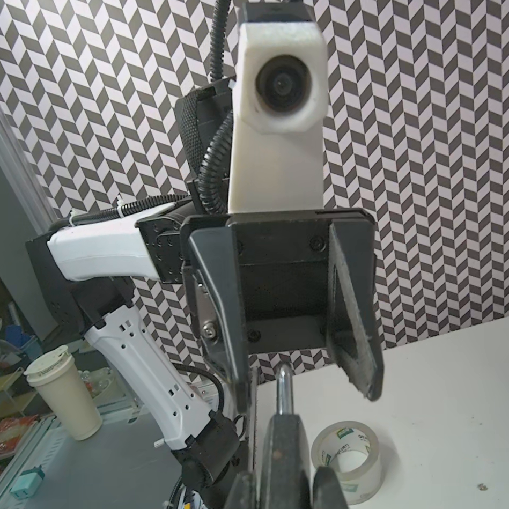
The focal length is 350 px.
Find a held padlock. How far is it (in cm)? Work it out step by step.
Position in the image: (282, 468)
Edge pixels: (260, 480), (308, 480)
Span in pixels = 308 − 260 = 48 px
Physical span ≈ 1.1 cm
Depth = focal length × physical span / span in pixels = 350 × 1.1 / 48 = 8.0 cm
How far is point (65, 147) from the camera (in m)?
0.651
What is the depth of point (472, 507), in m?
0.462
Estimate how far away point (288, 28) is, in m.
0.132
